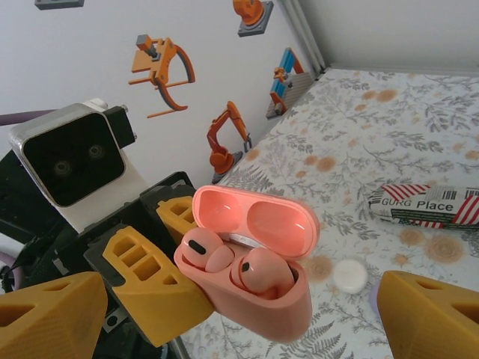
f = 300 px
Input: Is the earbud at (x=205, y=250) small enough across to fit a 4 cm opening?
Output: Yep
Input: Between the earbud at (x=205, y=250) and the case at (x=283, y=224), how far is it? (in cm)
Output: Estimated: 3.2 cm.
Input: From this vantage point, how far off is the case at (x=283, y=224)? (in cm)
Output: About 10.9 cm.
